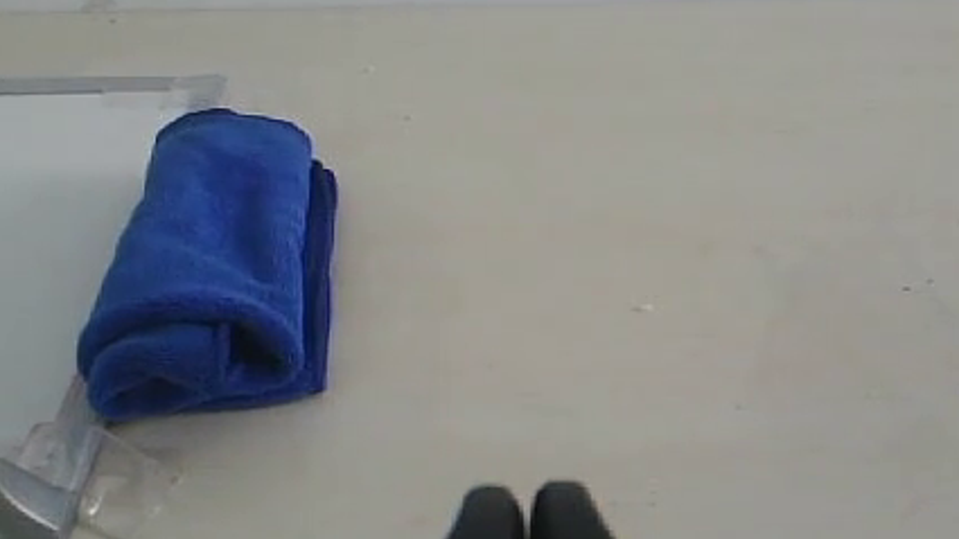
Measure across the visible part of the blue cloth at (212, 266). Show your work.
Actual span ≈ 7.9 cm
Edge pixels: (113, 262), (329, 271)
Apparent span = sqrt((329 - 113)^2 + (271 - 262)^2) = 216 px
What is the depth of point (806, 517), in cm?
34.0
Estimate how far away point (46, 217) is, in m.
0.472
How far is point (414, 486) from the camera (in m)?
0.351
